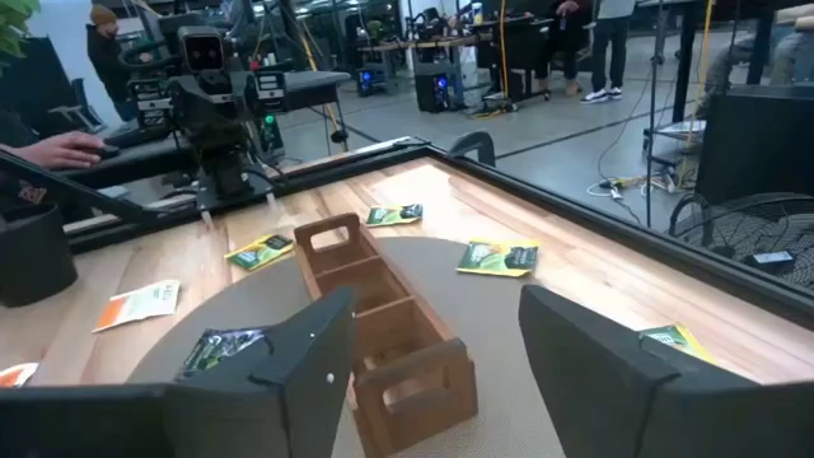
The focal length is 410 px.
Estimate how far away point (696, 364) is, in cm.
6.5
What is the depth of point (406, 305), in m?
0.315
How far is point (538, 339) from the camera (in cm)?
9.6
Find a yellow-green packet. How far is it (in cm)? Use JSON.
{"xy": [492, 258], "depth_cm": 43.3}
